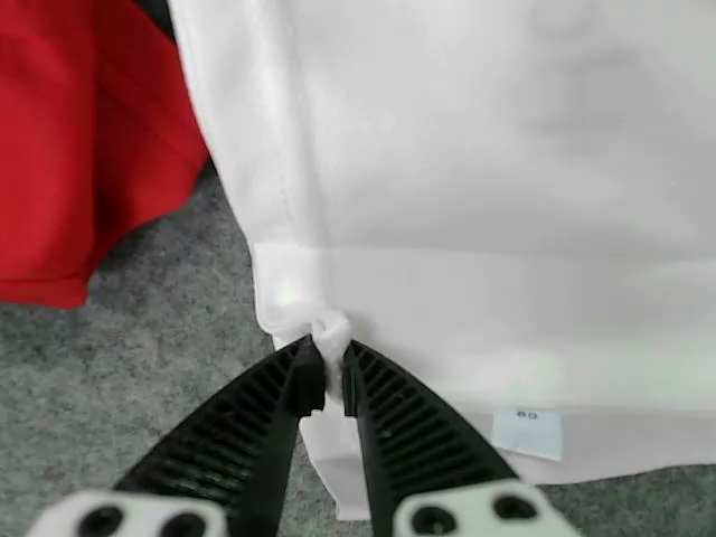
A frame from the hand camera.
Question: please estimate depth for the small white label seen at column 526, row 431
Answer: around 5.3 inches

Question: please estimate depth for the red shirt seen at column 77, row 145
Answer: around 3.7 inches

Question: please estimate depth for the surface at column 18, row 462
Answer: around 6.1 inches

